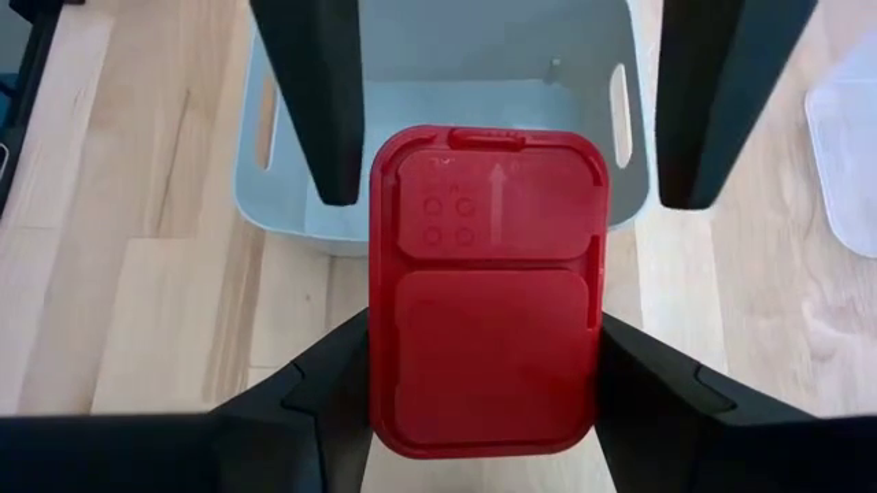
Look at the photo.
the red-lidded boxy spice breadth: 4.5 cm
approx. length of the red-lidded boxy spice: 6.4 cm
distance camera to the lid: 8.3 cm
